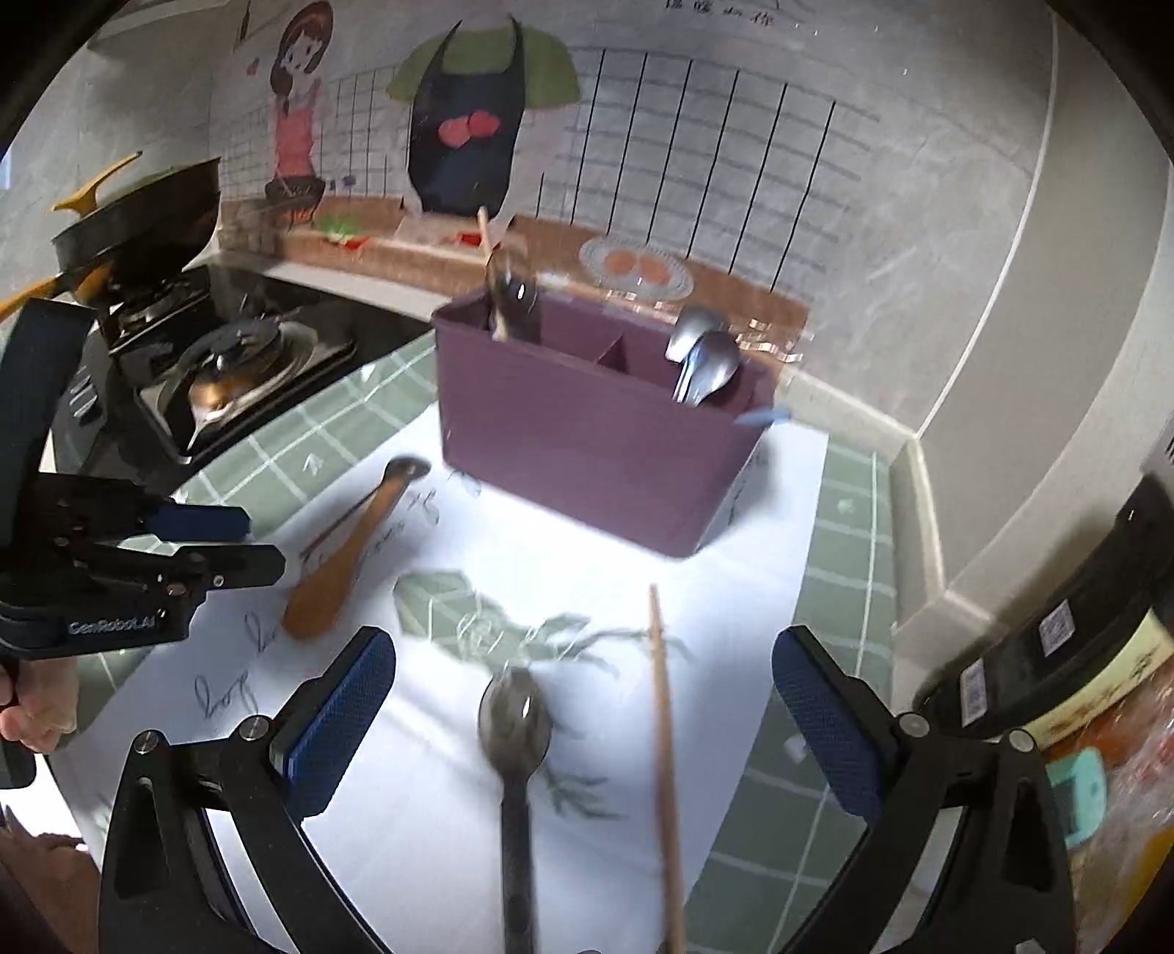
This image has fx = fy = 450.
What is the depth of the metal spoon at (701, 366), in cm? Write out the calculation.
Actual size: about 2.8 cm
Edge pixels: (686, 357), (727, 382)
Apparent size = sqrt((727 - 686)^2 + (382 - 357)^2) = 48 px
Distance from the camera = focal length * actual size / apparent size = 450 * 2.8 / 48 = 26.2 cm
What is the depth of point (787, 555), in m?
0.284
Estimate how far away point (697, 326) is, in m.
0.253
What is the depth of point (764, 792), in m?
0.175
